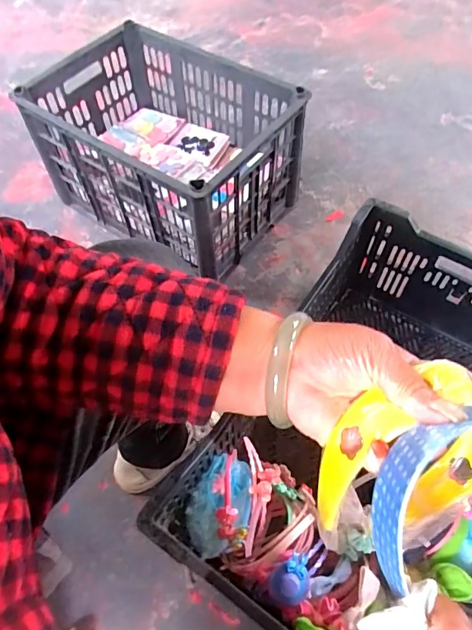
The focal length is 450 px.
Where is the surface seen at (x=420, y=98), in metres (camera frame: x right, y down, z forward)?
(0.524, -0.612, 1.285)

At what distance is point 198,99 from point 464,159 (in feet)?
2.15

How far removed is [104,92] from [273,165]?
0.47 m

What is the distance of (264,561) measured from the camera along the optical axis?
561 mm

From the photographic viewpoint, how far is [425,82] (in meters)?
1.31

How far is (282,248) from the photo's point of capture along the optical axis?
100.4 centimetres

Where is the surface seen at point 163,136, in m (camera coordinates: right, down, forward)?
(-0.171, -0.420, 1.066)

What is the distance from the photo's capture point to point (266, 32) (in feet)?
4.87

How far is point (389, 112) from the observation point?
1269mm

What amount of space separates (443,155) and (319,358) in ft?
3.43

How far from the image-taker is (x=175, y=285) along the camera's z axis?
294 millimetres

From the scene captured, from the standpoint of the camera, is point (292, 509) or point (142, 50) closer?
point (292, 509)

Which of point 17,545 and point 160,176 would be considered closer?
point 17,545

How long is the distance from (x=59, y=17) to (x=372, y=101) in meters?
1.24

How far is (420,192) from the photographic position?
108.4 cm

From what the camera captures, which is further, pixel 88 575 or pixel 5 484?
pixel 88 575

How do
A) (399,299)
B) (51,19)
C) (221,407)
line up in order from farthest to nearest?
(51,19)
(399,299)
(221,407)

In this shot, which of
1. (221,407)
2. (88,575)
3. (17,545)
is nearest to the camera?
(17,545)

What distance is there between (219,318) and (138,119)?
1.00m

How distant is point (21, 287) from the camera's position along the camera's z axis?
0.29 meters

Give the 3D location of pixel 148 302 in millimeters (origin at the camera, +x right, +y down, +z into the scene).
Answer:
(-55, -8, 285)

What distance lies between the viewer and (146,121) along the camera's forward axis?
3.660 feet

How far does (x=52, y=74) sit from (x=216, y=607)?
3.374 feet
